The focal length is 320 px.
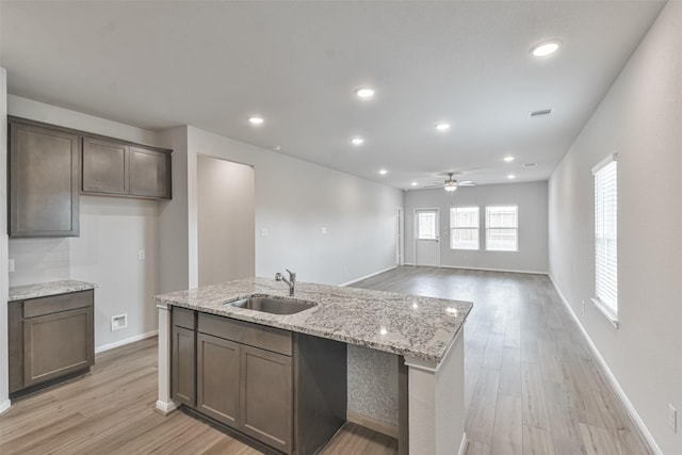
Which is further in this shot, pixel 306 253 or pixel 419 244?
pixel 419 244

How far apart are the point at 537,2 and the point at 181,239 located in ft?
13.1

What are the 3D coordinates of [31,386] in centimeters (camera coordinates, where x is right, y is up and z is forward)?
(-264, -135, 268)

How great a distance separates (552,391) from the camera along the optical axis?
2.74m

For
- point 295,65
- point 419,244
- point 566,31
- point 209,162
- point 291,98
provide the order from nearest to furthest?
point 566,31 < point 295,65 < point 291,98 < point 209,162 < point 419,244

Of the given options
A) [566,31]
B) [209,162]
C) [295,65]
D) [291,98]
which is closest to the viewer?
[566,31]

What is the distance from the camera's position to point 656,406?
1.96 metres

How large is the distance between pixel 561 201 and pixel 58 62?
24.3 feet

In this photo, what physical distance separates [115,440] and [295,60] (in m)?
2.94

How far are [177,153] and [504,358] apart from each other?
178 inches

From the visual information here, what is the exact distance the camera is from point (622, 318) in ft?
8.39

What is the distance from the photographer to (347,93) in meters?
2.89

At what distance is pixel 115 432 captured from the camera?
223 cm

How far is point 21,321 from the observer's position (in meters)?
2.62

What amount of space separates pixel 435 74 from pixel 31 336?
4003mm

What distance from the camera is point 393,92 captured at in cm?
287

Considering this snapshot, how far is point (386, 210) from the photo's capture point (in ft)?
31.2

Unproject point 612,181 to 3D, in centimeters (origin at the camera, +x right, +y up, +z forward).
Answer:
(248, 42, 288)

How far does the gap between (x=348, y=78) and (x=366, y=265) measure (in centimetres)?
613

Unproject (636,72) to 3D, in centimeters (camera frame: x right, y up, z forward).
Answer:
(207, 108, 221)

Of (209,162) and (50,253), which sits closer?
(50,253)

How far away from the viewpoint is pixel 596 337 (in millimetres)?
3447
